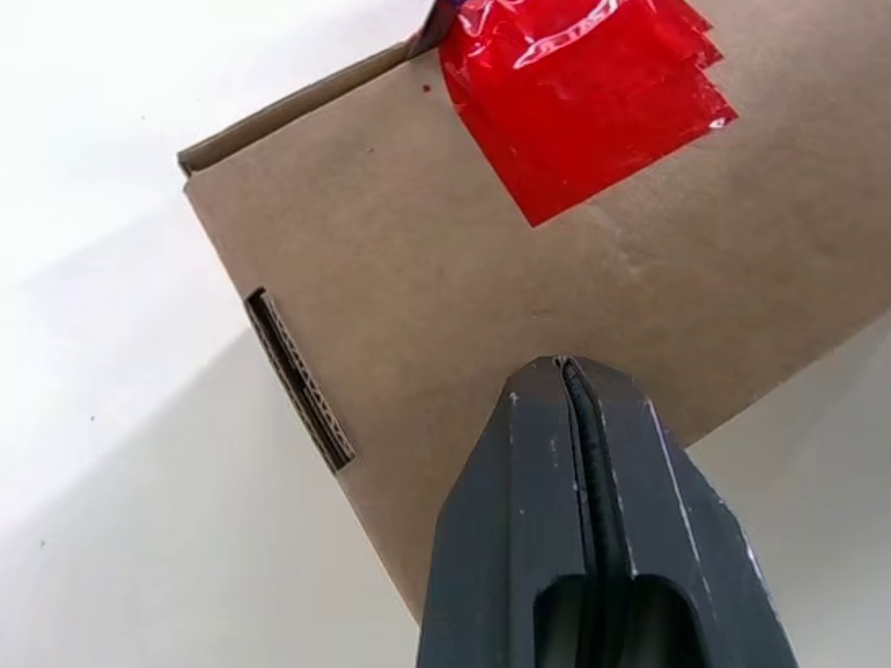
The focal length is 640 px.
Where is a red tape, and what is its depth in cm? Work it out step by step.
Position in the image: (575, 65)
Edges: (469, 130), (693, 10)
Size in the image = √((693 - 469)² + (130 - 10)²) = 254 px
Physical size ≈ 5.1 cm
Depth = focal length · physical size / size in the image = 640 · 5.1 / 254 = 12.9 cm
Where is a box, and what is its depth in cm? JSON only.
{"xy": [398, 285], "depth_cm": 10.9}
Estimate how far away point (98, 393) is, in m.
0.154
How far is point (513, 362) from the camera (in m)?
0.103
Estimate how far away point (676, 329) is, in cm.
10.3
